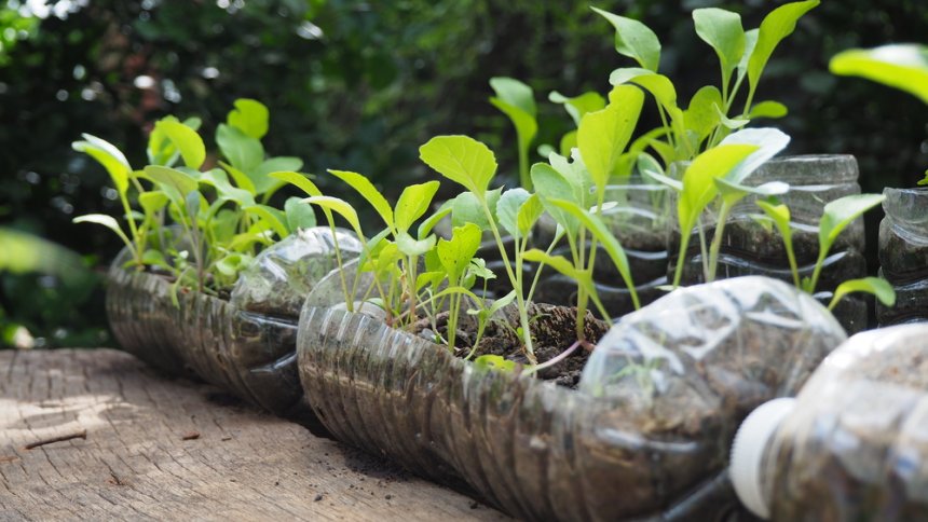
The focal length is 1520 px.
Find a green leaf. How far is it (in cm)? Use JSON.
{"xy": [609, 134], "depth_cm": 70.3}
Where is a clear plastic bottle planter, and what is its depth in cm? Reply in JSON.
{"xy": [206, 341], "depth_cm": 95.6}
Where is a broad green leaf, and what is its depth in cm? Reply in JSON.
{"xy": [604, 242], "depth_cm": 65.5}
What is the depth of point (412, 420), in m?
0.742
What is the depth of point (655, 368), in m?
0.620
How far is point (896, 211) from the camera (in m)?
0.780
